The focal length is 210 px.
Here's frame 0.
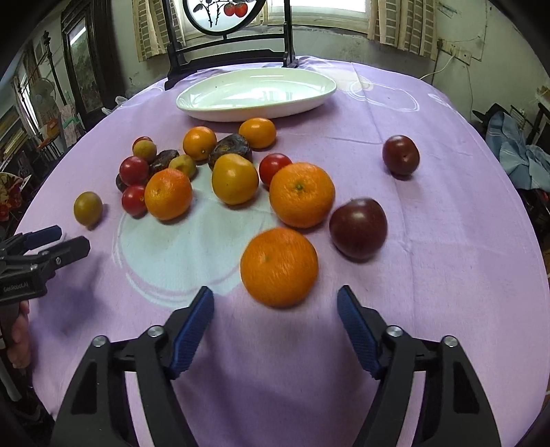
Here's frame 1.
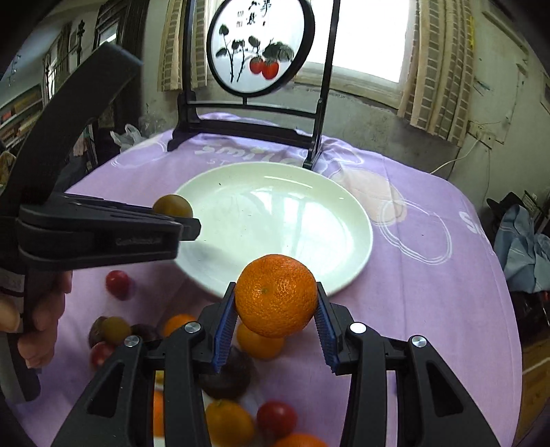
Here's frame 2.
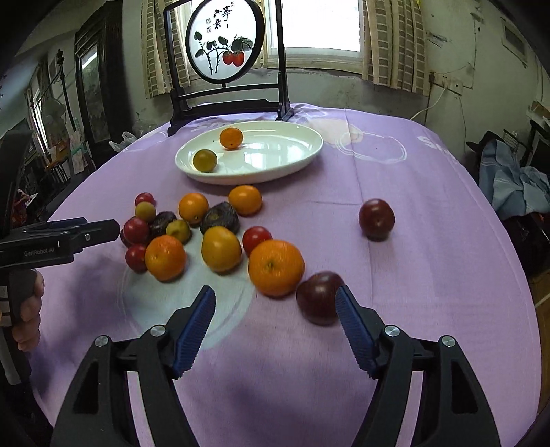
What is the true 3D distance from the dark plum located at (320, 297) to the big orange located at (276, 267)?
3.9 cm
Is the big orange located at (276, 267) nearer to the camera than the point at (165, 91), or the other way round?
The big orange located at (276, 267)
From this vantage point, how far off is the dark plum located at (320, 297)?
13.9 cm
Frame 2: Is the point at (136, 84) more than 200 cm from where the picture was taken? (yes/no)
No
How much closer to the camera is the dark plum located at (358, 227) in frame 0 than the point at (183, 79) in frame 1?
26.7 cm
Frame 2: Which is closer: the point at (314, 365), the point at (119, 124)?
The point at (314, 365)
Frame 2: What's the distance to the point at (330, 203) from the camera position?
25.8 cm
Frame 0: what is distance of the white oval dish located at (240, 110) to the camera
20.4 cm
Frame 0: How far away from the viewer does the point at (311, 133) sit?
22.8 cm
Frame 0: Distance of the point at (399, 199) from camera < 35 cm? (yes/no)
Yes
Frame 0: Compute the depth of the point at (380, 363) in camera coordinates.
5.9 cm
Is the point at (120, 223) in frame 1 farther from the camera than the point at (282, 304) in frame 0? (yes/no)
No
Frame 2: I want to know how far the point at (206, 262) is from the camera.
18.4 cm
